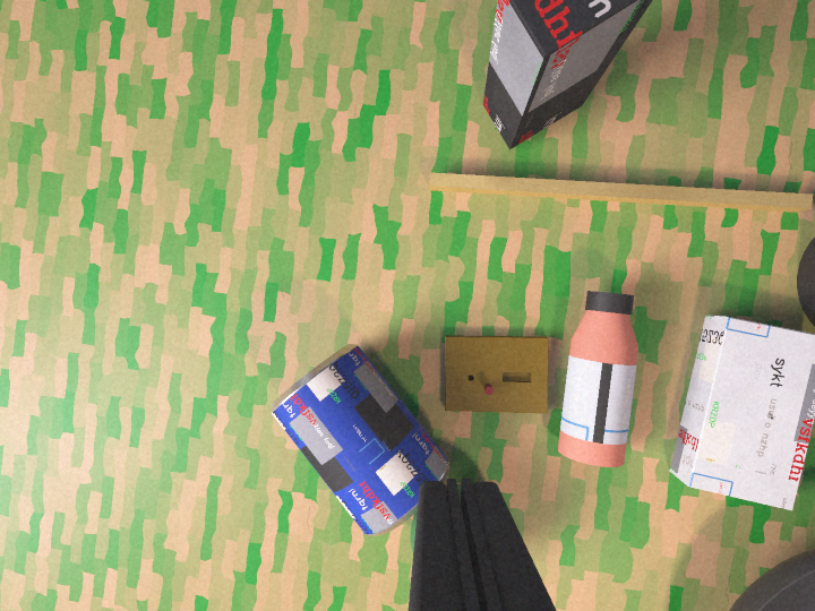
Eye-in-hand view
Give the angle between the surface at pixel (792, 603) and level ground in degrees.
0°
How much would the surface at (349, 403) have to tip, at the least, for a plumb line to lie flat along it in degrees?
61°
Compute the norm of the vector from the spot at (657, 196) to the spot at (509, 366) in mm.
155 mm
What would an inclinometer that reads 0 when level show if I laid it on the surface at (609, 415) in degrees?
7°
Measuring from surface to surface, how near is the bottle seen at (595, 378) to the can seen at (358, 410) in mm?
76 mm
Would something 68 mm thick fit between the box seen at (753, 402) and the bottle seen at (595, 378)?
Nope
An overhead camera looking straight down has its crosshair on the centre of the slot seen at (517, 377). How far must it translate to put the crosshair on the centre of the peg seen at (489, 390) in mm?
22 mm
